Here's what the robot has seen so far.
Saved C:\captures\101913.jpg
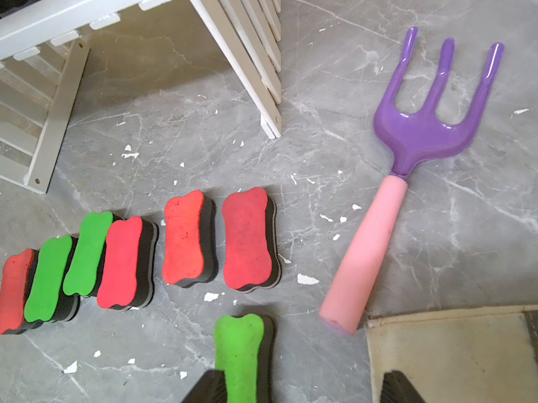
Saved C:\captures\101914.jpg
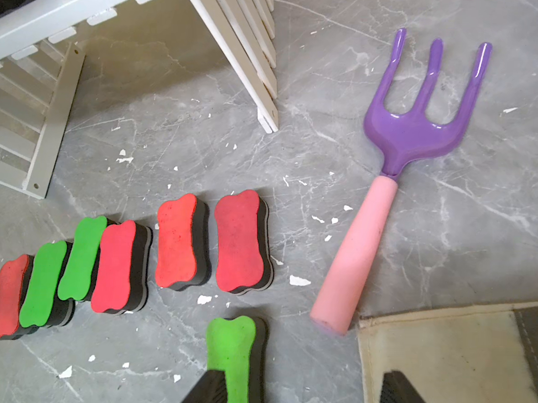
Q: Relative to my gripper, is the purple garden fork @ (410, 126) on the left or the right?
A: right
